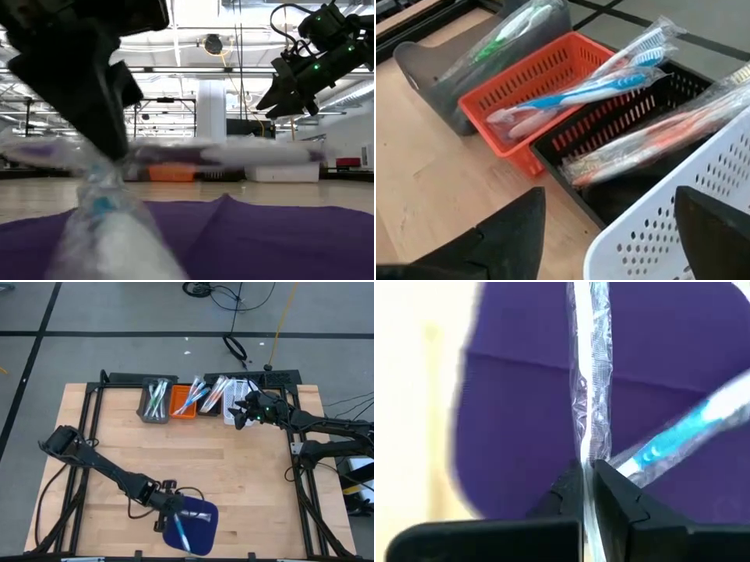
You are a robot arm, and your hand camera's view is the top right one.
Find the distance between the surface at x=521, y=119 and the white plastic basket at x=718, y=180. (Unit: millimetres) About 194mm apart.
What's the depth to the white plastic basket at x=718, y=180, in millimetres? The camera is 214mm from the white plastic basket at x=718, y=180.
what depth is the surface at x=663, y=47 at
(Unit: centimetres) That's 27cm.
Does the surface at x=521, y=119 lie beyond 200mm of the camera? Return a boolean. true
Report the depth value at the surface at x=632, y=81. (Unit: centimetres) Approximately 25cm.
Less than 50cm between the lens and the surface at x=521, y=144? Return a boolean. true
